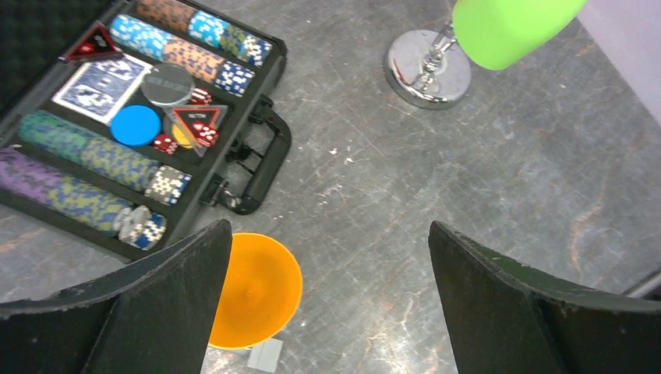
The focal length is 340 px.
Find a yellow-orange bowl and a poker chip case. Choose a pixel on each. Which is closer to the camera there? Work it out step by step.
Yellow-orange bowl: pixel (263, 288), depth ≈ 27.7 cm
Poker chip case: pixel (120, 196), depth ≈ 35.0 cm
Comparison: 27.7 < 35.0
Closer to the camera: yellow-orange bowl
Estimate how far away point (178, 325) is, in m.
0.098
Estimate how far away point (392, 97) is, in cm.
52.2
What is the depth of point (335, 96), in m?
0.504
